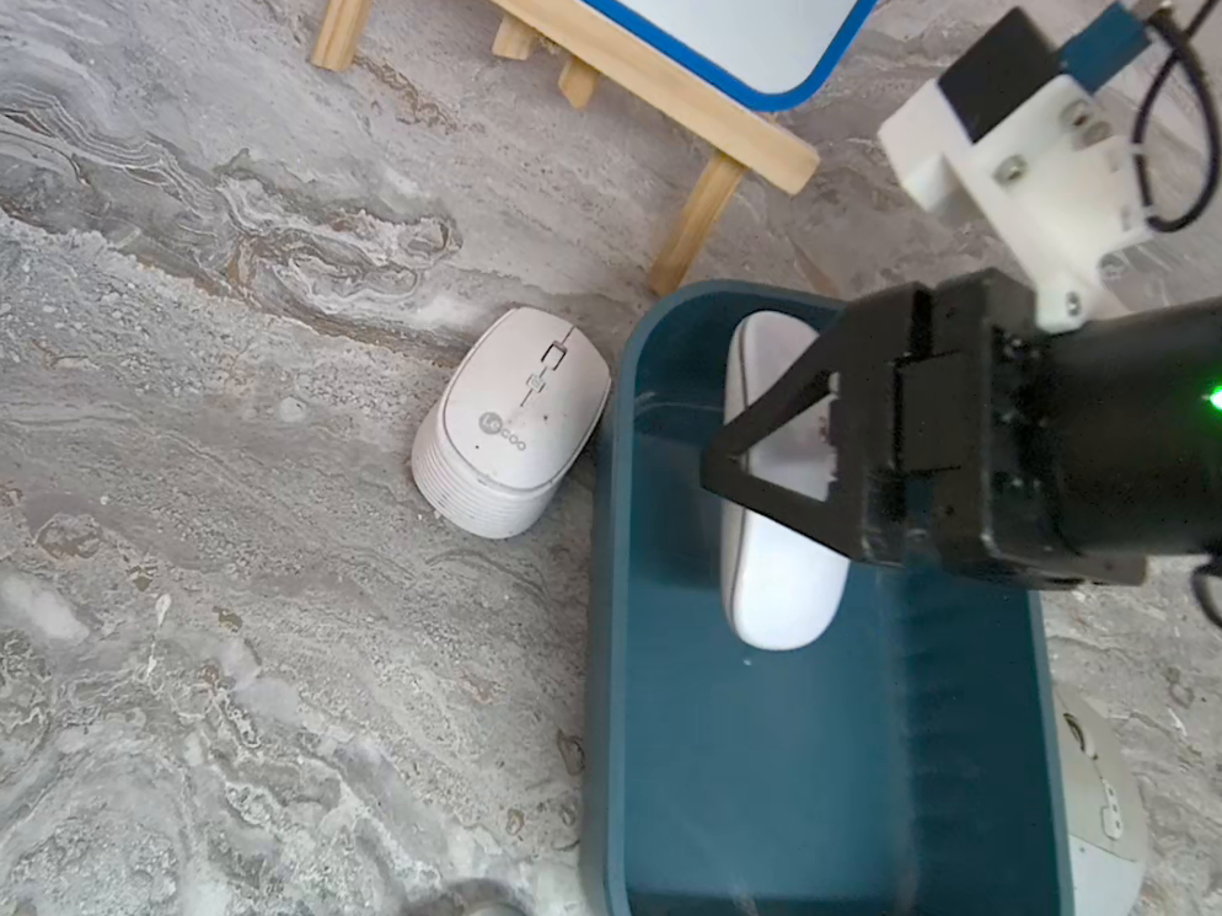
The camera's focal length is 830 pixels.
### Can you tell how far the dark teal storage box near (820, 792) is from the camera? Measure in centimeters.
32.6

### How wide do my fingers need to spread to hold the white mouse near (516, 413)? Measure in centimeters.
5.5

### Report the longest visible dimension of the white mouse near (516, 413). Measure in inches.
3.7

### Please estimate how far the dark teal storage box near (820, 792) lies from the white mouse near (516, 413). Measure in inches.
7.2

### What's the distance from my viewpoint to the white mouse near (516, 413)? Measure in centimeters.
31.3

